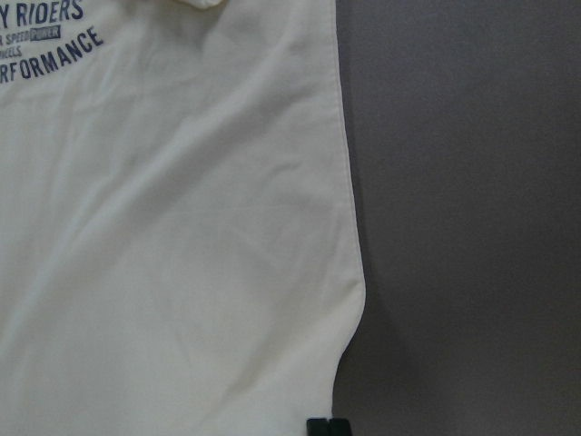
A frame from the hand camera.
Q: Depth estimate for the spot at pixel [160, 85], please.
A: 21.8 cm.
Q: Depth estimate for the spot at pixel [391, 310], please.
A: 19.9 cm.
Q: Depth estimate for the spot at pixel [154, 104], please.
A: 21.8 cm.
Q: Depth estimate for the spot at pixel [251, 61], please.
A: 21.1 cm.
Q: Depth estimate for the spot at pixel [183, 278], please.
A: 21.3 cm.
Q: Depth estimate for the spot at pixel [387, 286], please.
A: 20.0 cm.
